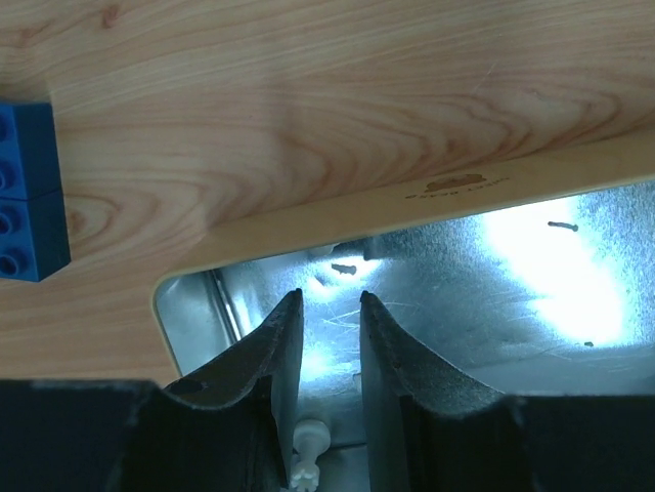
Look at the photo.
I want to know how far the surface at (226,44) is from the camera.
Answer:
Around 15.1 centimetres.
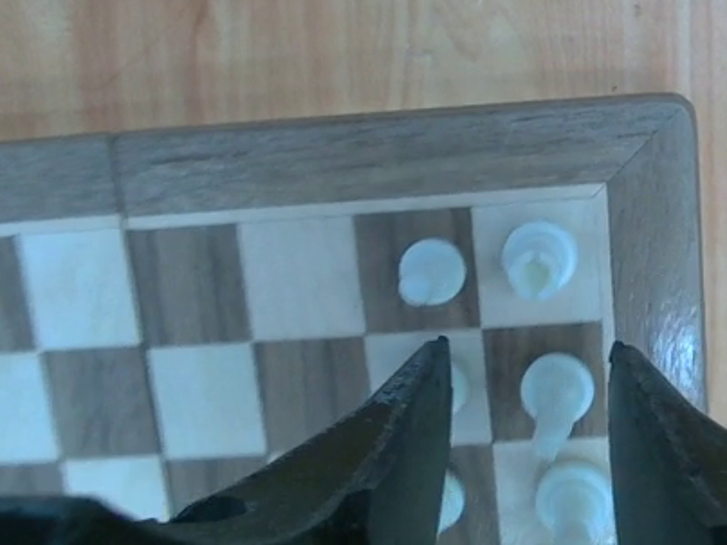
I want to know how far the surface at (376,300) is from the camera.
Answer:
Around 20.0 centimetres.
